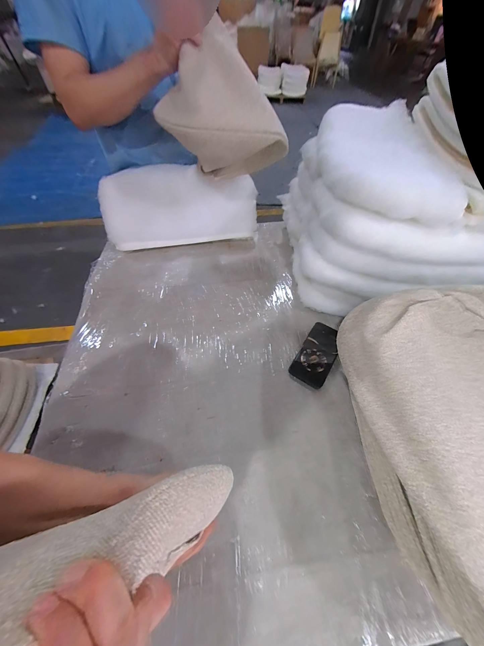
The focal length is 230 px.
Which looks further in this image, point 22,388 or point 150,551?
point 22,388

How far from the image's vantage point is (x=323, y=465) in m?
0.421

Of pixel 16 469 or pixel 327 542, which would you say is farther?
pixel 327 542

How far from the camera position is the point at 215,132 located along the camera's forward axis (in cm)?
48.2

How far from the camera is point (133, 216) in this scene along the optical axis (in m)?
0.705

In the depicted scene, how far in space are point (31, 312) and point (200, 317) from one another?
162.2 cm

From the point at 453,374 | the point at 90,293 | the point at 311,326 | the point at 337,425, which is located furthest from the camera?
the point at 90,293

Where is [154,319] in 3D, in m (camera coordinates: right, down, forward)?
(-0.233, -0.009, 0.608)

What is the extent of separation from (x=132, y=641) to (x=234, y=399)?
364 mm

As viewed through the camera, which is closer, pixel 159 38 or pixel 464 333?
pixel 464 333

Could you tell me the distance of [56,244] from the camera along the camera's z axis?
200.0cm

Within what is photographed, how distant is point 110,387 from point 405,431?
0.538 m

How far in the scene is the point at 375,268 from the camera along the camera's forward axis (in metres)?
0.458

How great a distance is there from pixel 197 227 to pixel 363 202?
0.523 meters

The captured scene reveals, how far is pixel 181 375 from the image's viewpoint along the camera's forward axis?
522 millimetres

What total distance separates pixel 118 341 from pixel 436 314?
659mm

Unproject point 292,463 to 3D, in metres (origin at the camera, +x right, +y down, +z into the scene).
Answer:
(0.093, 0.259, 0.421)

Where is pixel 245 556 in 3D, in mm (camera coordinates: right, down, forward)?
(6, 359, 351)

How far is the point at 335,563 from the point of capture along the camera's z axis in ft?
1.144

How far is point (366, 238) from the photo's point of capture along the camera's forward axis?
419mm

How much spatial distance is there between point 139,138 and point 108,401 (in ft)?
2.266

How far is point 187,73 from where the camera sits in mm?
450

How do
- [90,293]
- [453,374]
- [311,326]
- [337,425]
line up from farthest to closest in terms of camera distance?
1. [90,293]
2. [311,326]
3. [337,425]
4. [453,374]
